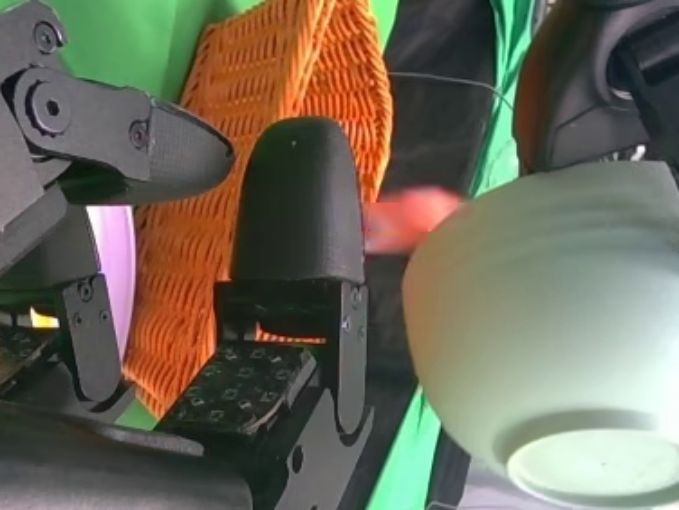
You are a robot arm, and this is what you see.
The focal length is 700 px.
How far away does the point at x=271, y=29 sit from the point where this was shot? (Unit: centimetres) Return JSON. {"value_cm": 37.7}
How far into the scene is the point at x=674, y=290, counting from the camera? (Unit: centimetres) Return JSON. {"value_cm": 29.3}
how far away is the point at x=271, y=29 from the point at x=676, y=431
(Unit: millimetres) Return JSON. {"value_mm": 271}
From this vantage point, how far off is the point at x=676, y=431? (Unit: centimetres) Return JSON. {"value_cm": 30.3}
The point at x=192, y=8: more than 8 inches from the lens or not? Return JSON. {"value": true}
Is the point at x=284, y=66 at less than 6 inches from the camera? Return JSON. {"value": false}
